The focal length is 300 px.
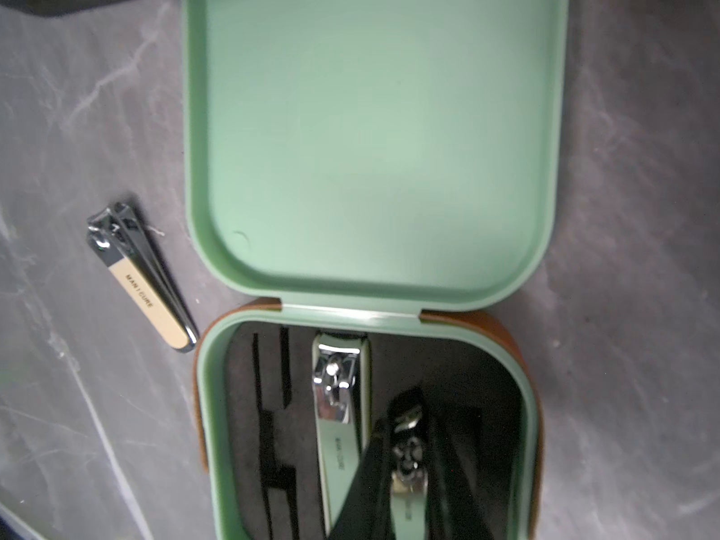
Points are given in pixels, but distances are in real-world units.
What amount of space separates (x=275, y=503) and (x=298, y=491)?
1.2cm

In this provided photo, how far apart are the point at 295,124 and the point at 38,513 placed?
235mm

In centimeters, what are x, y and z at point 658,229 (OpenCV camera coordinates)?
(8.5, -1.1, 7.8)

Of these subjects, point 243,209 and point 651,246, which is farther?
point 243,209

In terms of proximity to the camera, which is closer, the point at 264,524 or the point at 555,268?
the point at 555,268

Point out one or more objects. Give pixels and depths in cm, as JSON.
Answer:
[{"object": "larger green clipper", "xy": [340, 420], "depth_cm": 10.6}, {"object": "small green clipper", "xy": [407, 486], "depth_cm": 9.1}, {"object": "beige clipper", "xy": [142, 276], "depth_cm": 12.1}, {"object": "open mint case", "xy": [374, 187], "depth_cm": 9.3}]

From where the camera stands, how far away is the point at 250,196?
0.106m

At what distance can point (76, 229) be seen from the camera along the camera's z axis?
136 mm

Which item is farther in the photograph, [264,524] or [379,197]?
[264,524]

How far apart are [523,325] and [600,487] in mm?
60

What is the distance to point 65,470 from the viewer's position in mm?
167

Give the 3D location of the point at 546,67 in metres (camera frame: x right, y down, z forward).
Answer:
(0.051, -0.052, 0.077)

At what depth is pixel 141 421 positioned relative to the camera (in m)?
0.146

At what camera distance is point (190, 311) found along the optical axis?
0.416 feet

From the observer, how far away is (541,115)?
0.079m

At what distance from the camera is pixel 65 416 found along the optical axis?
0.523ft

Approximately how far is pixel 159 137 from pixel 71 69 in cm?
4.2

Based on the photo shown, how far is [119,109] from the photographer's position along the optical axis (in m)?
0.118
